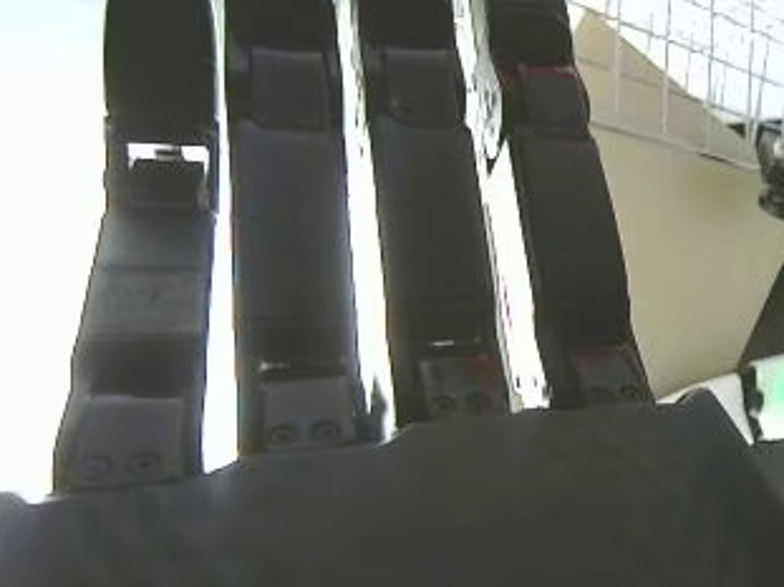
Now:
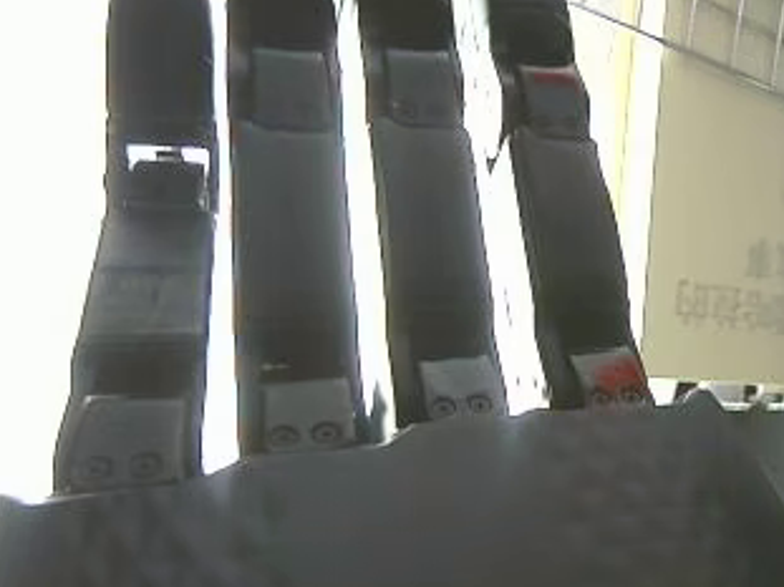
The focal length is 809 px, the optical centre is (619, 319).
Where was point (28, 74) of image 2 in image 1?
[33, 231]
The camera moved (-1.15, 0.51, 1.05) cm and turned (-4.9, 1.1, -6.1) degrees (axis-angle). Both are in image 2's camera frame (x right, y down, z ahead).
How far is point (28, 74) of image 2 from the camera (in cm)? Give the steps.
In image 1: (33, 231)
Lens distortion: too large to triangulate
Depth ≈ 26.4 cm
